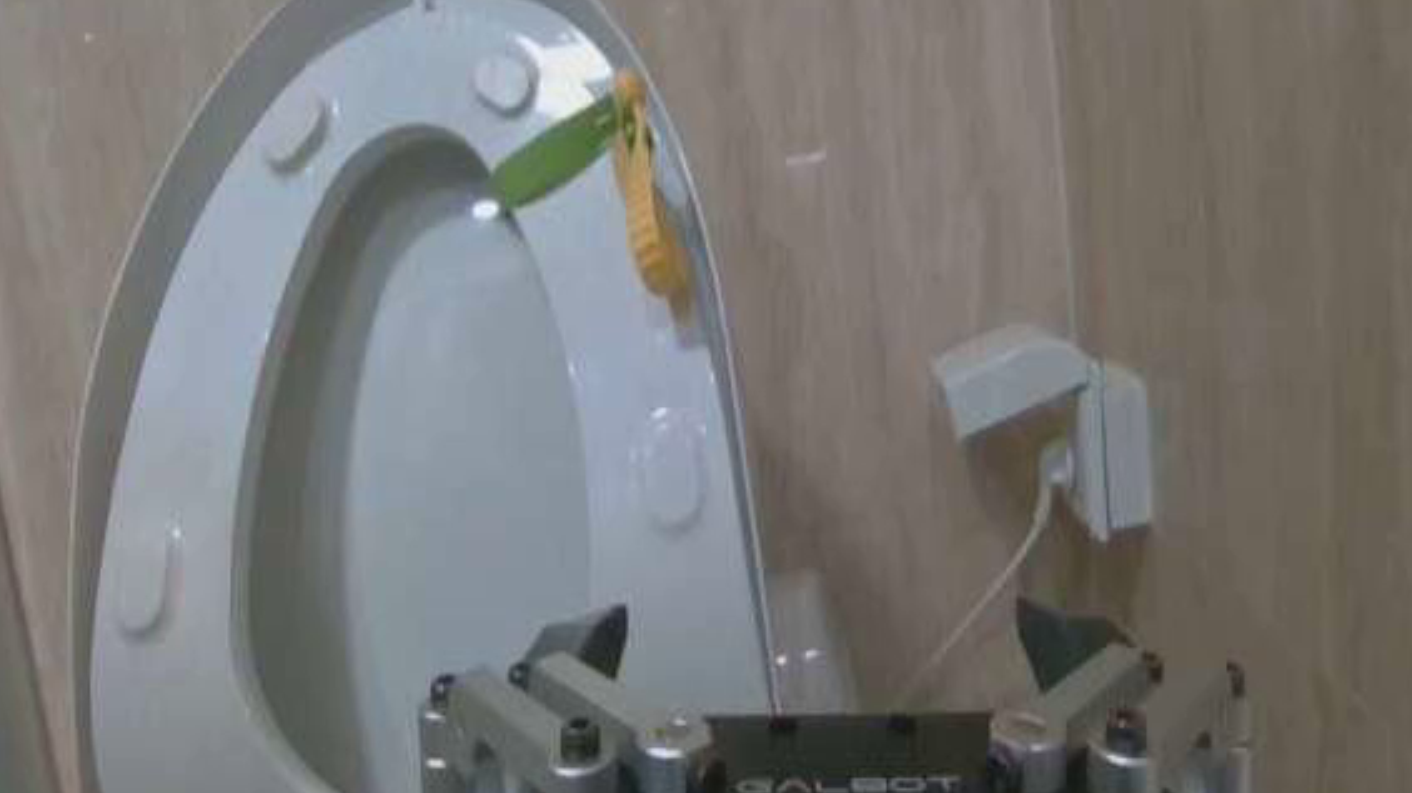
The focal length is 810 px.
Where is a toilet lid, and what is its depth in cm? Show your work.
Pixel: (416, 431)
Edges: (110, 484), (733, 408)
Apparent span = sqrt((733 - 110)**2 + (484 - 408)**2) = 628 px
Real span ~ 36.3 cm
Distance from the camera = focal length * real span / apparent span = 810 * 36.3 / 628 = 46.8 cm
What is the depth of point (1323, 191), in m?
0.398
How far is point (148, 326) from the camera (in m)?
0.486
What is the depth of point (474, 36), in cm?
50.2
